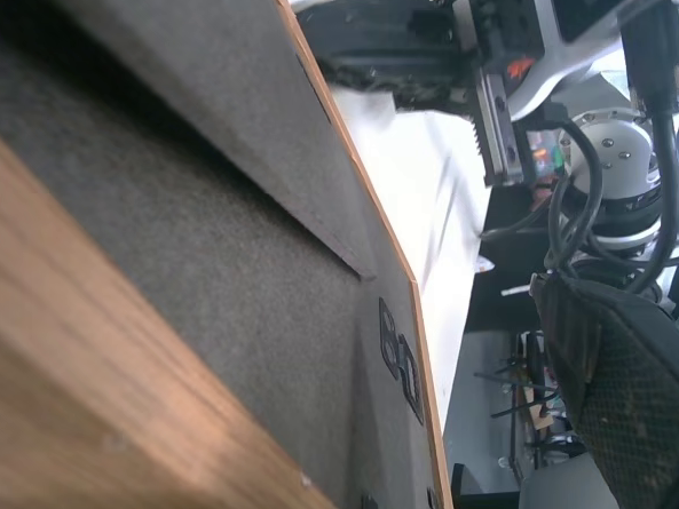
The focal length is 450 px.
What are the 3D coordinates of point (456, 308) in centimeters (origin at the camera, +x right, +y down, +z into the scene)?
(8.4, 3.9, 32.3)

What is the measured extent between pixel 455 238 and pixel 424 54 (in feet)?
0.648

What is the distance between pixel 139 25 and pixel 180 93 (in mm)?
12

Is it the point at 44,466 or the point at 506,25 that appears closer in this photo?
the point at 44,466

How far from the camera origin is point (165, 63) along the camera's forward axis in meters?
0.071

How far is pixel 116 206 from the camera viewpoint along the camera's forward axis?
0.213ft

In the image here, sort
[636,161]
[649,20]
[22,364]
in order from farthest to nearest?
[636,161] → [649,20] → [22,364]

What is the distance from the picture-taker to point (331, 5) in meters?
0.144

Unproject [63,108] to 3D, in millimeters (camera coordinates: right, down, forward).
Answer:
(-38, -20, 61)

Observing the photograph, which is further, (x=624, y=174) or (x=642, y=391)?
(x=624, y=174)

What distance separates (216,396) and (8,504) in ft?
0.087

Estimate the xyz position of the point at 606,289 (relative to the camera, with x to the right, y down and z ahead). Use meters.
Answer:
(0.049, 0.006, 0.081)

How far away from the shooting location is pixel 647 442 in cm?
6.4

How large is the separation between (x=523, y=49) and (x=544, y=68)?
1.3 cm

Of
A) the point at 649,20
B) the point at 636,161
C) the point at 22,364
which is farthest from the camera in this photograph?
the point at 636,161

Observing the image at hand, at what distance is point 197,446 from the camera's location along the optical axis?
0.199 ft

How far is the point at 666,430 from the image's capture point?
6.1cm

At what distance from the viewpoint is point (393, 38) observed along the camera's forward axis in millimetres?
152

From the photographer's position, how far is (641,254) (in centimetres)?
29.1

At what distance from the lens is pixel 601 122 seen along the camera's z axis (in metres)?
0.255

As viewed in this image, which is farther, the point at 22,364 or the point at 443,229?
the point at 443,229

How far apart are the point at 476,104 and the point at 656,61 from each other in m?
0.056
